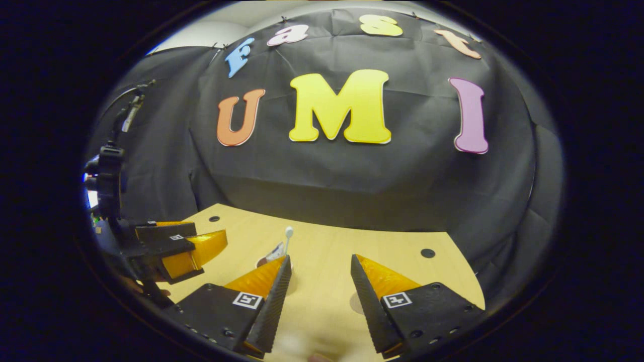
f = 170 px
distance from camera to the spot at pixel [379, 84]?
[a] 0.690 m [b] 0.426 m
[b] 0.426 m
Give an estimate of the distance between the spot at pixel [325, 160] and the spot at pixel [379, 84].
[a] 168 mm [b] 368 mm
[b] 368 mm
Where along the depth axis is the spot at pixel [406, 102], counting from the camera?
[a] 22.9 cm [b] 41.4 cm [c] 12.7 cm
[b] 41.4 cm
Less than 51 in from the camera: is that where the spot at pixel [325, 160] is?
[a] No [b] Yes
[b] Yes
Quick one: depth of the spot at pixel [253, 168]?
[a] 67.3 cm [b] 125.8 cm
[a] 67.3 cm
